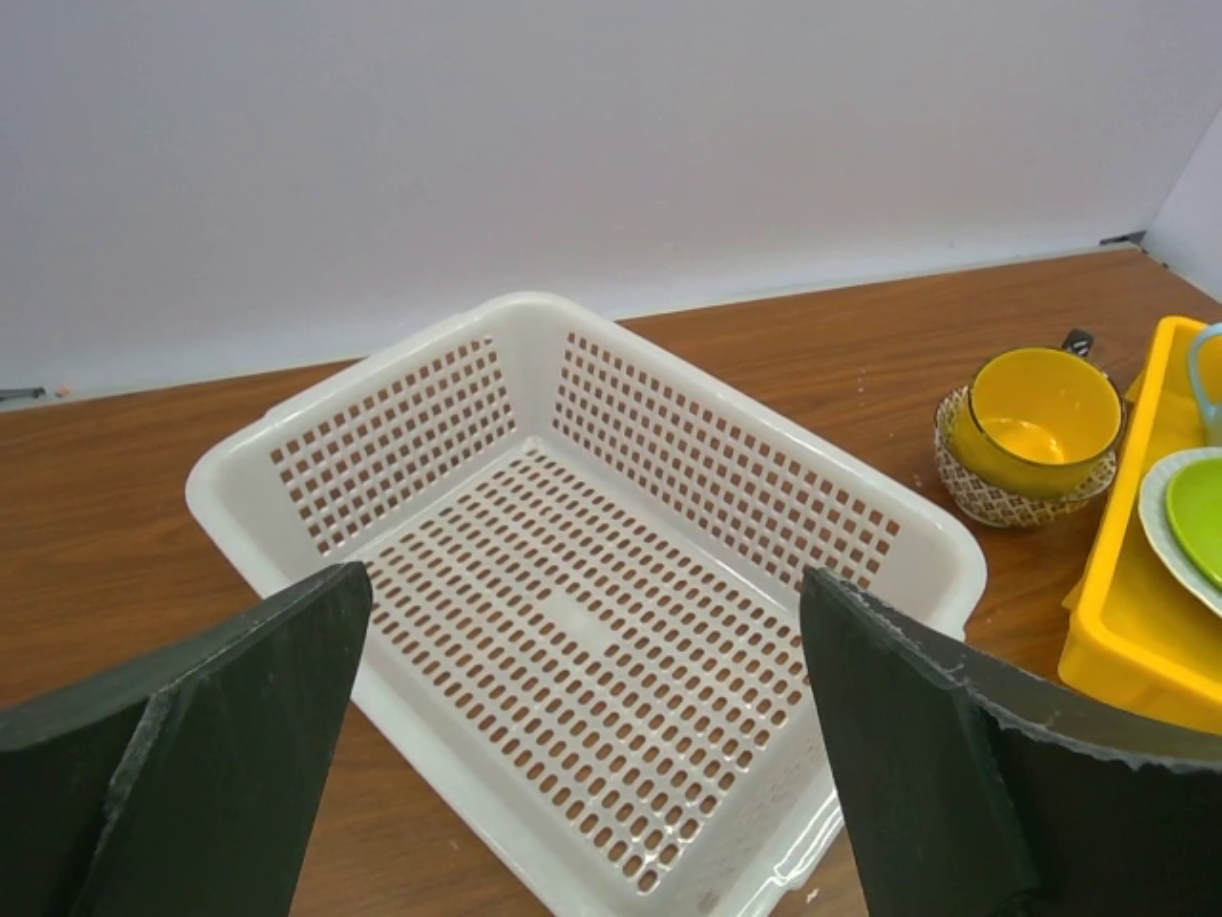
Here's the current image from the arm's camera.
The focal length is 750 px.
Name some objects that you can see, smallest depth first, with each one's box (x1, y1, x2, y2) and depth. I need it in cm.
- yellow plastic bin: [1060, 317, 1222, 734]; 44.9 cm
- white plate: [1138, 447, 1222, 617]; 46.9 cm
- white plastic basket: [187, 294, 985, 917]; 48.1 cm
- woven basket: [934, 388, 1117, 527]; 48.3 cm
- yellow bowl: [951, 348, 1123, 499]; 49.8 cm

